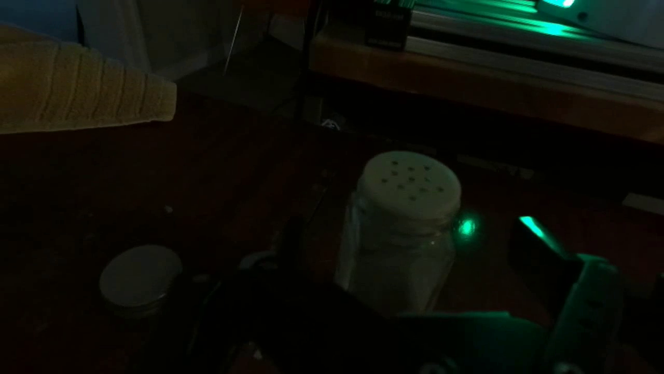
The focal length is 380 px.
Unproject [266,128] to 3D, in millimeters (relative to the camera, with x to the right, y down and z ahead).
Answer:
(-66, -58, 369)

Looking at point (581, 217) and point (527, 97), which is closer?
point (581, 217)

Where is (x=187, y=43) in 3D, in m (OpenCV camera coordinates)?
(-0.814, -0.798, 2.103)

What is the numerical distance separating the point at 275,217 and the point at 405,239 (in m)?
0.150

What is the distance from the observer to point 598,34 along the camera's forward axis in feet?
1.095

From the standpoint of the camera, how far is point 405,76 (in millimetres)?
358

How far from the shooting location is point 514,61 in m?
0.340

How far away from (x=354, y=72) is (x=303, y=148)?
0.301 feet

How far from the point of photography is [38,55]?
368mm

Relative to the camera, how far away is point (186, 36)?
2.080 metres

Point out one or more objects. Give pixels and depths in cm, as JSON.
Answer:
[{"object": "yellow cloth", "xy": [83, 90], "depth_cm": 36.4}, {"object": "salt shaker", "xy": [405, 234], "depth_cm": 14.4}, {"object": "round pale lid", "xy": [141, 276], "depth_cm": 21.7}]

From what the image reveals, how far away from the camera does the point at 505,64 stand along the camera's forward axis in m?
0.343

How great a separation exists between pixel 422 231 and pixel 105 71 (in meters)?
0.384

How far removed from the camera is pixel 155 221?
0.865 feet

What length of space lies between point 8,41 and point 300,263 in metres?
0.425

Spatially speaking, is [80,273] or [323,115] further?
[323,115]

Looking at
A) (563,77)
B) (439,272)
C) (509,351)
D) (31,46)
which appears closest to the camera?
(509,351)

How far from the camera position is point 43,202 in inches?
10.49
